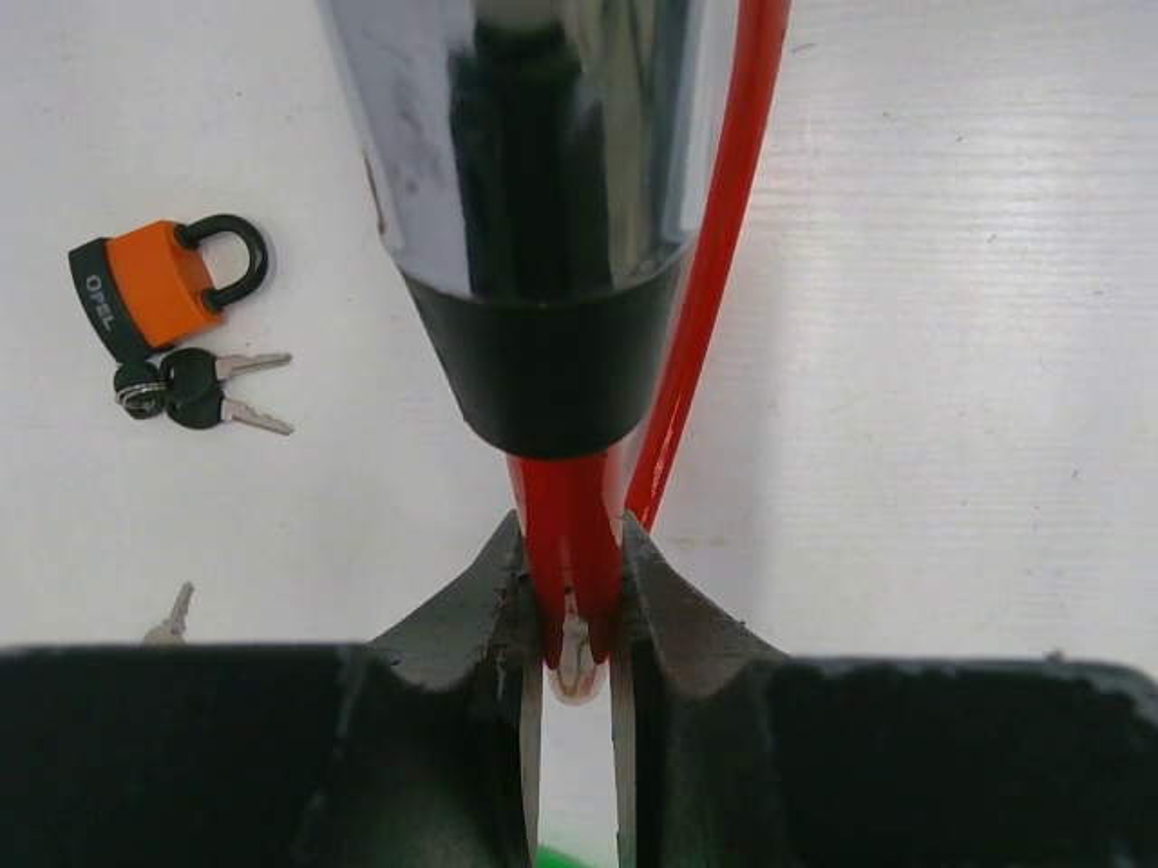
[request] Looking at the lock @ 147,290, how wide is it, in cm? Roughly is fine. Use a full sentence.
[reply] Edge to edge, the lock @ 147,290 spans 4cm.
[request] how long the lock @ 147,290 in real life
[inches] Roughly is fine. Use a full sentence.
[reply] The estimate for the length of the lock @ 147,290 is 3in.
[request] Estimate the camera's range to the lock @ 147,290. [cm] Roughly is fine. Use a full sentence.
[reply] The range from the camera to the lock @ 147,290 is 26cm.
